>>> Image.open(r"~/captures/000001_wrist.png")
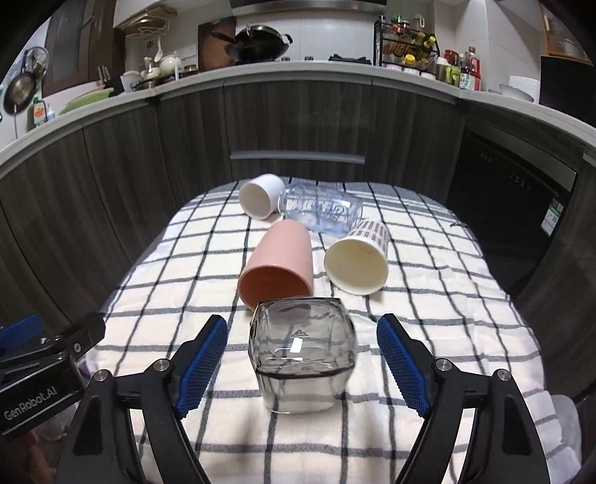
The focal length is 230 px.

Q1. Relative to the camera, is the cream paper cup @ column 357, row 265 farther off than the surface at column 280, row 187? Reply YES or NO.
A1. NO

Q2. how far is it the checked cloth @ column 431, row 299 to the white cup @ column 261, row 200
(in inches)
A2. The checked cloth @ column 431, row 299 and the white cup @ column 261, row 200 sit about 11.6 in from each other.

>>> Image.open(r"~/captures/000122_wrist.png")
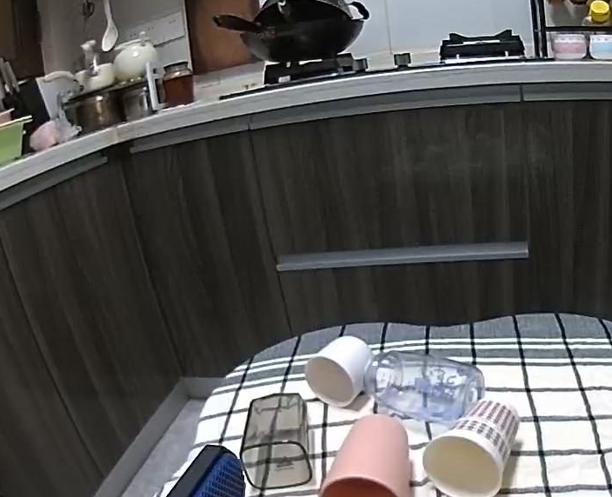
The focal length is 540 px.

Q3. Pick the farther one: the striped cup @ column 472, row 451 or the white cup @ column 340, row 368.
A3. Between the striped cup @ column 472, row 451 and the white cup @ column 340, row 368, the object deeper in the scene is the white cup.

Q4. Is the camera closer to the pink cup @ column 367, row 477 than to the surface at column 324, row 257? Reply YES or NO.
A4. YES

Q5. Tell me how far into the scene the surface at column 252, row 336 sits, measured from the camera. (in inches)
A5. Along the camera's viewing axis, the surface at column 252, row 336 is 55.1 in out.

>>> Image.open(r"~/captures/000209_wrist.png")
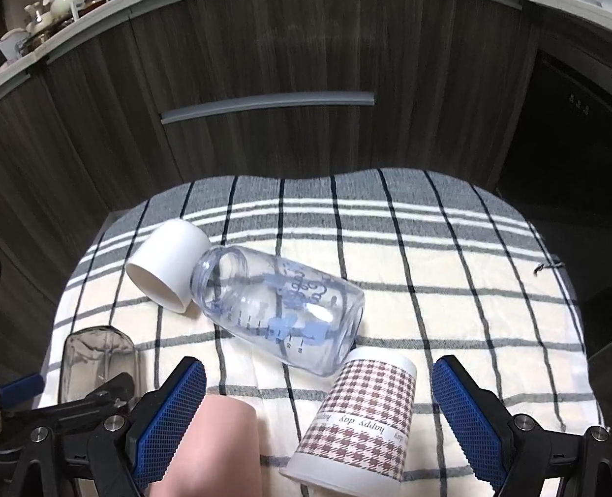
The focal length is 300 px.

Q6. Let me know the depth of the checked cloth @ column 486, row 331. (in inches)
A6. Seen from the camera, the checked cloth @ column 486, row 331 lies at a depth of 8.8 in.

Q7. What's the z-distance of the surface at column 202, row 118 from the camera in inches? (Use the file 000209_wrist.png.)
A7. The distance from the camera to the surface at column 202, row 118 is 29.7 in.

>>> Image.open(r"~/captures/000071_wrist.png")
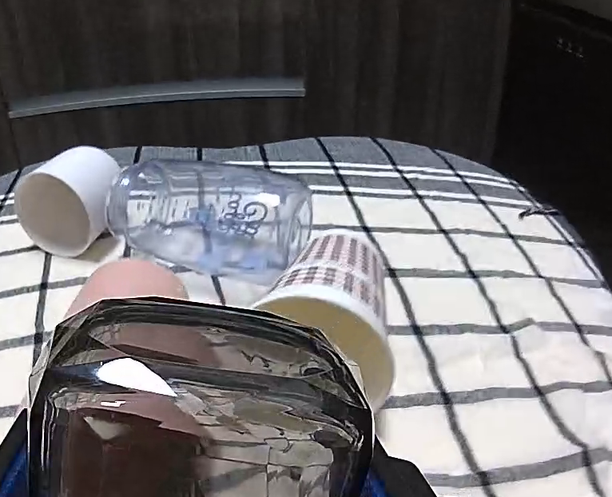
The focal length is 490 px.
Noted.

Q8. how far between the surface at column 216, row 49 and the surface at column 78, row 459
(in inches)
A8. The straight-line distance between the surface at column 216, row 49 and the surface at column 78, row 459 is 34.5 in.

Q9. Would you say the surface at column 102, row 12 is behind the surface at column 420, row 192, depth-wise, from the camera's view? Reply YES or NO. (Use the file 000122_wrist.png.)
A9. YES

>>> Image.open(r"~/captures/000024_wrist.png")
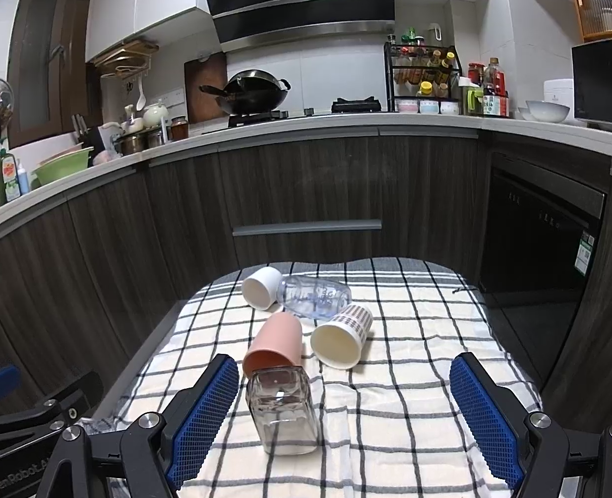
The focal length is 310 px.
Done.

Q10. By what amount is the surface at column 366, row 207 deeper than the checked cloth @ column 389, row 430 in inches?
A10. Depth-wise, the surface at column 366, row 207 exceeds the checked cloth @ column 389, row 430 by 31.5 in.

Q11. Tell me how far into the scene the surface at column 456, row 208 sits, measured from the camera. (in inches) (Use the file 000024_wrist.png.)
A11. From the lens, the surface at column 456, row 208 is about 40.3 in away.

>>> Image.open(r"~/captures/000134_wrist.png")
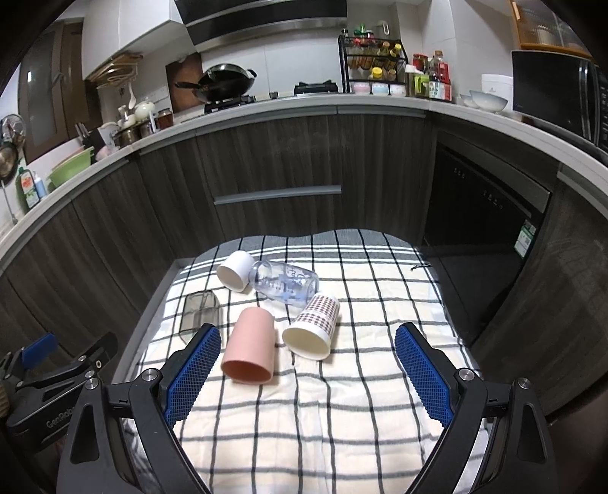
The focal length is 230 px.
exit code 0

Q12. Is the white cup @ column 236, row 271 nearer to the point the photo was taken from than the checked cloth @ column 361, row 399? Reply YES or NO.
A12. NO

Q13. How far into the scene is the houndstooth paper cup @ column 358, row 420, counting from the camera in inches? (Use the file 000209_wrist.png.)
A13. From the look of it, the houndstooth paper cup @ column 358, row 420 is 5.5 in from the camera.

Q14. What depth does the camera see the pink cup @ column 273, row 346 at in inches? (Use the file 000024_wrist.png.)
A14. Seen from the camera, the pink cup @ column 273, row 346 lies at a depth of 14.4 in.

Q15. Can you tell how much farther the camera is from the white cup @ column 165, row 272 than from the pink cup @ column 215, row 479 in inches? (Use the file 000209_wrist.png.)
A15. The camera's distance to the white cup @ column 165, row 272 is greater than its distance to the pink cup @ column 215, row 479 by 3.9 in.

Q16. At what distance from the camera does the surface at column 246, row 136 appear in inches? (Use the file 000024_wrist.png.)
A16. The surface at column 246, row 136 is at a depth of 40.9 in.

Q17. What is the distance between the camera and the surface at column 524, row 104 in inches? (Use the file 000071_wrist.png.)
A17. From where the picture was taken, the surface at column 524, row 104 is about 32.9 in away.

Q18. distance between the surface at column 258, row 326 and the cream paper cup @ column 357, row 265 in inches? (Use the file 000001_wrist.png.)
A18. The segment joining the surface at column 258, row 326 and the cream paper cup @ column 357, row 265 has a length of 6.0 in.

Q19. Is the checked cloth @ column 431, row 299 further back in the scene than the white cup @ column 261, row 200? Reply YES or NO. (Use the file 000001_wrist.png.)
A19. NO

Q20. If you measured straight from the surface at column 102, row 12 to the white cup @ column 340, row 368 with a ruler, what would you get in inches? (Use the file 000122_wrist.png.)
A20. The straight-line distance between the surface at column 102, row 12 and the white cup @ column 340, row 368 is 67.7 in.

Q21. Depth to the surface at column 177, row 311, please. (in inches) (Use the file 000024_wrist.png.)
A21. The range from the camera to the surface at column 177, row 311 is 55.9 in.

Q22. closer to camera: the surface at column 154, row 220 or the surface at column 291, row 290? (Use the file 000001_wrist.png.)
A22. Comparing how far the surface at column 154, row 220 and the surface at column 291, row 290 are from the camera, the nearer is the surface at column 291, row 290.

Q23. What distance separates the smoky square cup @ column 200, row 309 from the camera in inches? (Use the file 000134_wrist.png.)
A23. The smoky square cup @ column 200, row 309 is at a depth of 17.0 in.

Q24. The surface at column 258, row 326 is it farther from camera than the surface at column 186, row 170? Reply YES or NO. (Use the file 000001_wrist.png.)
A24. NO

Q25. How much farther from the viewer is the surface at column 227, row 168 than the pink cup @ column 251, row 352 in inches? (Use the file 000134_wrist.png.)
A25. The range offset of the surface at column 227, row 168 beyond the pink cup @ column 251, row 352 is 24.7 in.

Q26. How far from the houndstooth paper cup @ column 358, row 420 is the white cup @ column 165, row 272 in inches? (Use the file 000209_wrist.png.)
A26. A string stretched from the white cup @ column 165, row 272 to the houndstooth paper cup @ column 358, row 420 would measure 6.9 in.

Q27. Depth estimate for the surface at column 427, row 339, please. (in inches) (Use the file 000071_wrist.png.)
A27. The camera sees the surface at column 427, row 339 at a depth of 11.0 in.

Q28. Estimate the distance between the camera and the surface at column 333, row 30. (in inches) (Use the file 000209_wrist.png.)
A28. Looking through the camera, the surface at column 333, row 30 is about 22.1 in away.

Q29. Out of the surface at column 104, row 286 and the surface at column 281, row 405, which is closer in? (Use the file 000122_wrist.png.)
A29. Comparing the surface at column 104, row 286 and the surface at column 281, row 405, the smaller distance from the camera belongs to the surface at column 281, row 405.

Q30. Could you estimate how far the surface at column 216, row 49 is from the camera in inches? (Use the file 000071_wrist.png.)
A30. Measured from the camera, the surface at column 216, row 49 is 33.2 in away.

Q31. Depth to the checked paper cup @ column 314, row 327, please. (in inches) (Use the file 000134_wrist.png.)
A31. Seen from the camera, the checked paper cup @ column 314, row 327 lies at a depth of 12.2 in.

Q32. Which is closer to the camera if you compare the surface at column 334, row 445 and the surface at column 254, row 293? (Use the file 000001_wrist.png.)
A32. Of the surface at column 254, row 293 and the surface at column 334, row 445, the one nearer the lens is the surface at column 334, row 445.

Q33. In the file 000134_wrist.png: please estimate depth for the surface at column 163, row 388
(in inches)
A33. Along the camera's viewing axis, the surface at column 163, row 388 is 2.5 in out.

